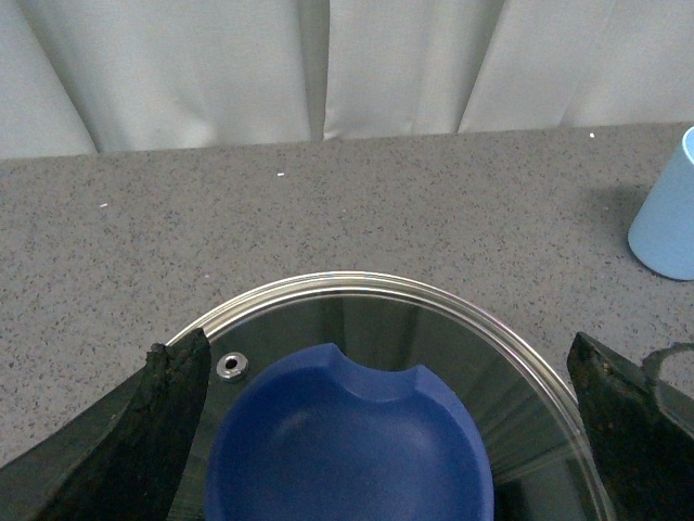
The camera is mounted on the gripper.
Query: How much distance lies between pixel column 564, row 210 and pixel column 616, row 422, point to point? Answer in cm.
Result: Looks like 29.3 cm.
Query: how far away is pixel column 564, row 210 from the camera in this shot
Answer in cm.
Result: It's roughly 33.9 cm from the lens.
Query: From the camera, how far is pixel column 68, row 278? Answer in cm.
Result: It's 28.7 cm away.
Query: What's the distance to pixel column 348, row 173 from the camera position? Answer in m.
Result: Estimated at 0.358 m.
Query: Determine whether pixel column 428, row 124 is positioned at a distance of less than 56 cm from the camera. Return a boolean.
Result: true
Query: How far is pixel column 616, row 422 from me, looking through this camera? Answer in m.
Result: I'd say 0.083 m.
